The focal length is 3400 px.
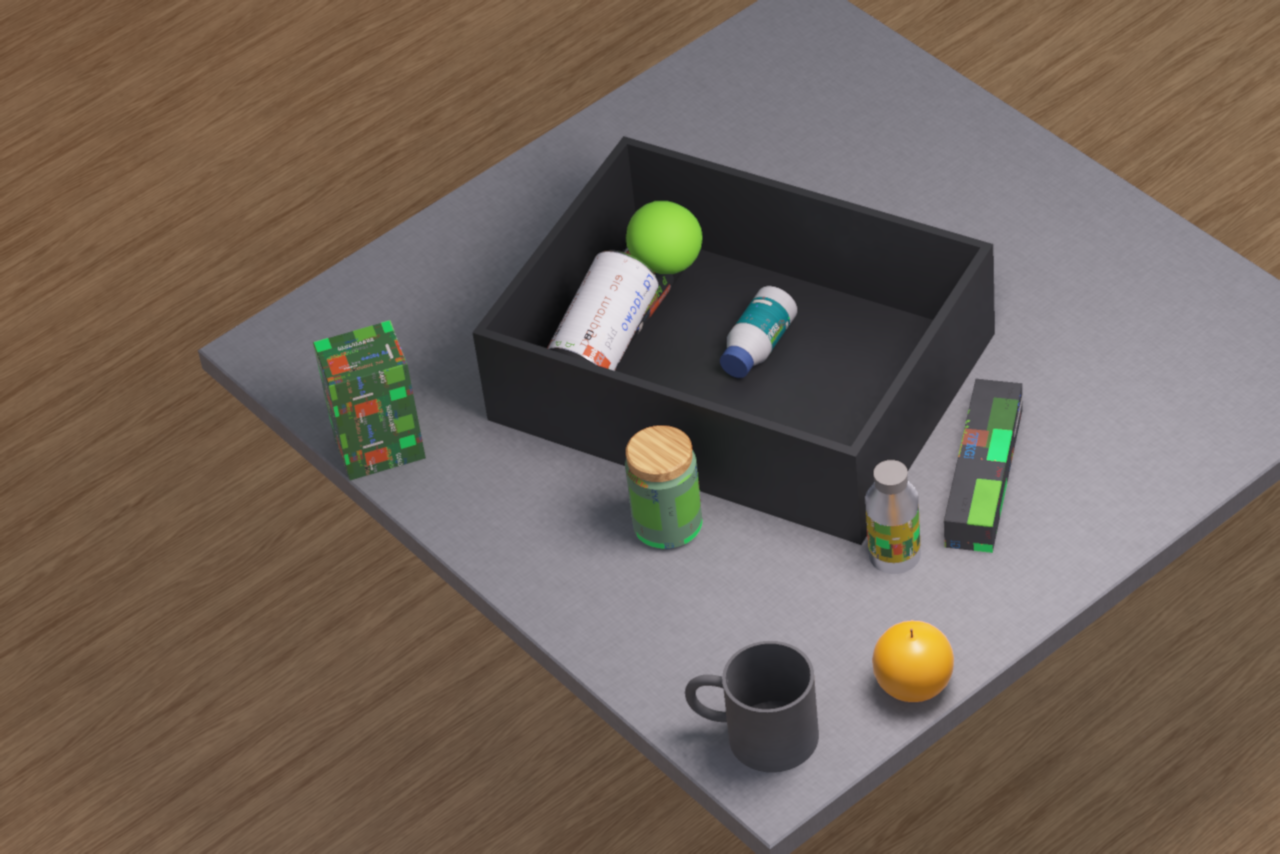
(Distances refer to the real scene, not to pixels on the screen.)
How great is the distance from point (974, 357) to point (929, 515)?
0.650 feet

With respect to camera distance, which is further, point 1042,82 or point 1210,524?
point 1042,82

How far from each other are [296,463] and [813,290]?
0.97 metres

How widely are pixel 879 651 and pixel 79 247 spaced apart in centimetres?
178.1

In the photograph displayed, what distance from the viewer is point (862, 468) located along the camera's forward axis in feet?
10.09

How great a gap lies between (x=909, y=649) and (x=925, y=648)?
1.4cm

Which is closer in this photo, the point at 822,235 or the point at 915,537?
the point at 915,537

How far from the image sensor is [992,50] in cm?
453.7

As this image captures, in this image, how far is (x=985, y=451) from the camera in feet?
10.33

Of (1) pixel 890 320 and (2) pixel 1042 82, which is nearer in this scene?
(1) pixel 890 320

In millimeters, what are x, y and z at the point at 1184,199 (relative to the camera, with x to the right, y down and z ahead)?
(689, -288, 4306)

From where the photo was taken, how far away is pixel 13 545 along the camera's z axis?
4071mm

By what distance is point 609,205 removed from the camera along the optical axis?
3.37 m

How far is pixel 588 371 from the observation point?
3.15 metres

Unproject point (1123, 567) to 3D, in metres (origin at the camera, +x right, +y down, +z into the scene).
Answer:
(0.439, 0.127, 3.088)

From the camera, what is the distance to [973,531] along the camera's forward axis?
10.162 feet

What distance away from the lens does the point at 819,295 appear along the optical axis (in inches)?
132.35

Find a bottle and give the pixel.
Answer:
[893,520]
